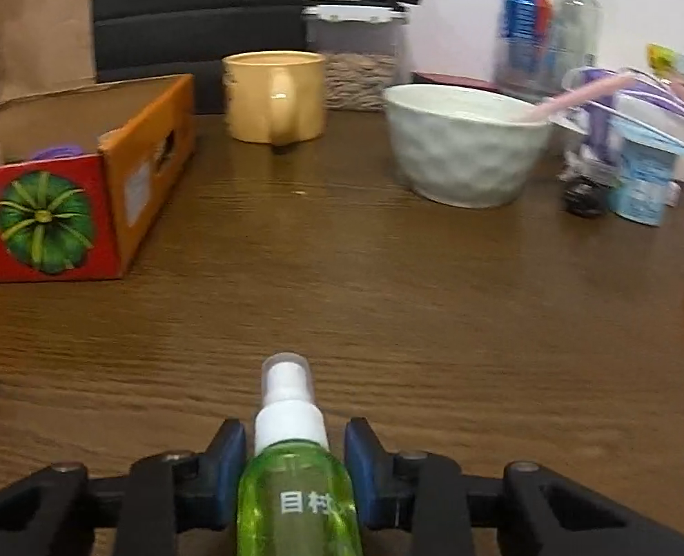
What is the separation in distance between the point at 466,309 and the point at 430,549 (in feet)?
0.618

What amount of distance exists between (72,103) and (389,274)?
0.338 metres

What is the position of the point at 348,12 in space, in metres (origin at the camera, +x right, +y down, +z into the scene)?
(0.012, -0.288, 0.505)

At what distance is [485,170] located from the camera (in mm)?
321

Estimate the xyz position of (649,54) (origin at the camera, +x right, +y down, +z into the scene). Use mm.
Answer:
(415, -301, 549)

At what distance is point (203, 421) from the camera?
0.177 m

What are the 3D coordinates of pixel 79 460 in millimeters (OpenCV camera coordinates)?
(-91, 63, 155)

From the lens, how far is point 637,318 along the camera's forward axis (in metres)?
0.244

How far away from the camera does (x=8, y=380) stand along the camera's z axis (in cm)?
18.4

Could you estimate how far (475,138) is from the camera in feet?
1.000

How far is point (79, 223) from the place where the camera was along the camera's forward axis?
231 millimetres

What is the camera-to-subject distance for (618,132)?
1.196 feet

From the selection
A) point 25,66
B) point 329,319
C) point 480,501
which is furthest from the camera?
point 25,66

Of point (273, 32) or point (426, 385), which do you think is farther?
point (273, 32)

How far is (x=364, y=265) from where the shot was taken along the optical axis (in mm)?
275

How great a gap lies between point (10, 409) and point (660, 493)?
254 millimetres

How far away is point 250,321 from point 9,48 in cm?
64.1

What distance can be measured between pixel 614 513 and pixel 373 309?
176 mm

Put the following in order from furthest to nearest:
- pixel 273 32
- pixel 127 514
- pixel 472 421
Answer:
pixel 273 32 > pixel 472 421 > pixel 127 514

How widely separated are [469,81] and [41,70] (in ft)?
1.842

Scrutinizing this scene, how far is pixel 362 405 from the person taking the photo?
0.618 ft

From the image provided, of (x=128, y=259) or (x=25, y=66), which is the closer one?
(x=128, y=259)

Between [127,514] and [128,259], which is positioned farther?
[128,259]
